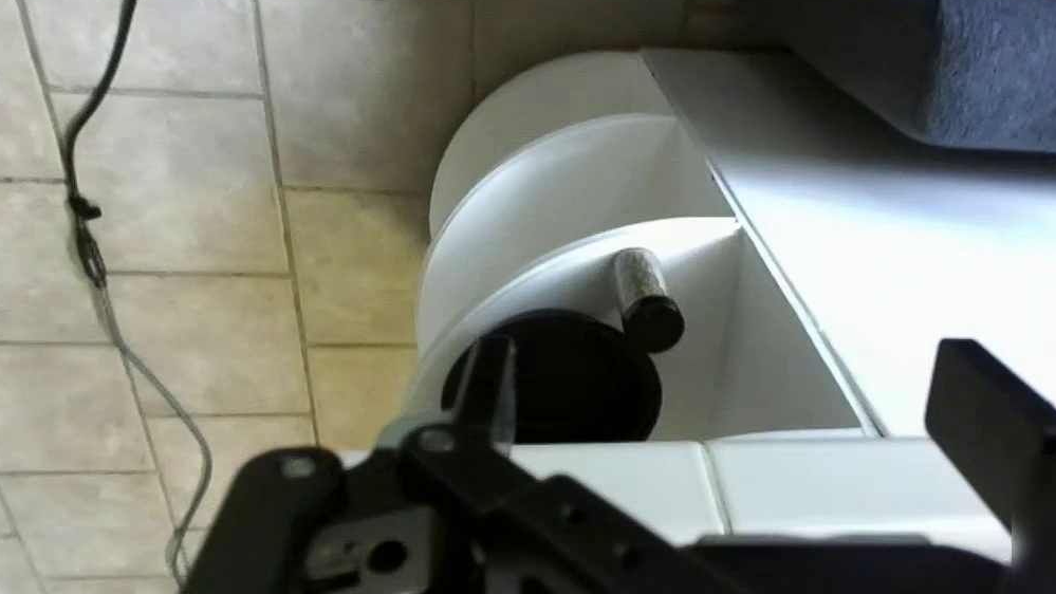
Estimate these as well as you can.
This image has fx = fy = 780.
Determine the physical width of the spice bottle.
Answer:
38 mm
What's nearer the camera in this picture, the spice bottle or the black bowl?
Answer:
the spice bottle
